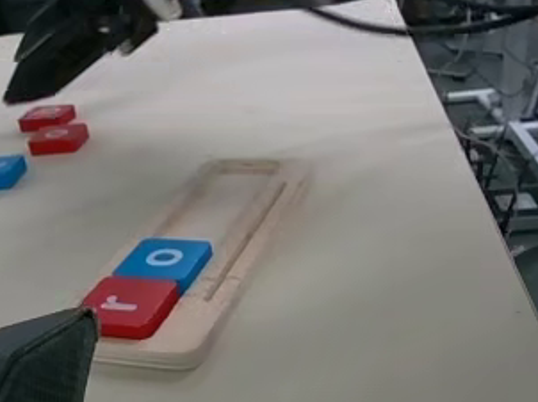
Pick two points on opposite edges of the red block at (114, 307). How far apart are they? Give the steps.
Actual size ≈ 3.2 cm
Endpoints: (82, 305), (171, 311)
Apparent size = √((171 - 82)² + (311 - 305)²) = 89 px
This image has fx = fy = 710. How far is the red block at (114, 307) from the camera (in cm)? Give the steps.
Distance from the camera = focal length · actual size / apparent size = 710 · 3.2 / 89 = 25.5 cm
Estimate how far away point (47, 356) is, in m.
0.082
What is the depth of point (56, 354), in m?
0.085
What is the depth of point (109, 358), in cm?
23.1
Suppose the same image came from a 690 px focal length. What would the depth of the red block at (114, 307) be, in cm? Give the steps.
Distance from the camera = focal length · actual size / apparent size = 690 · 3.2 / 89 = 24.8 cm
